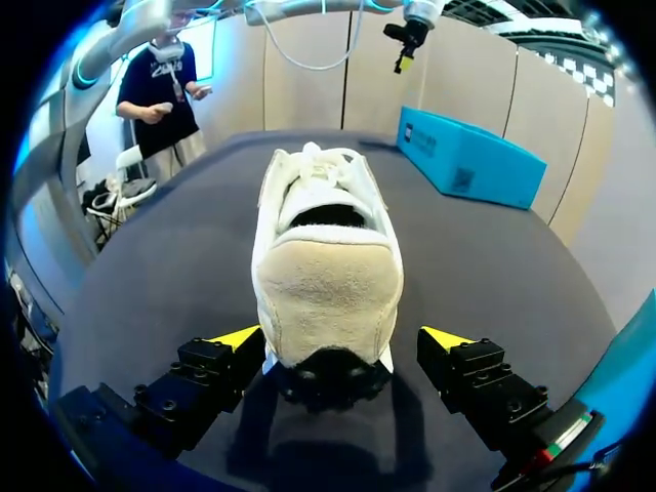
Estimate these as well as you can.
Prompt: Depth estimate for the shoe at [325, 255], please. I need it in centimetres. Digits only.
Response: 6.7

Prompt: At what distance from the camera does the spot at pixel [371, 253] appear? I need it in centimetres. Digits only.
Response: 6.7

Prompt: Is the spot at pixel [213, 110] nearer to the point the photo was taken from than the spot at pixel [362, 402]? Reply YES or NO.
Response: NO

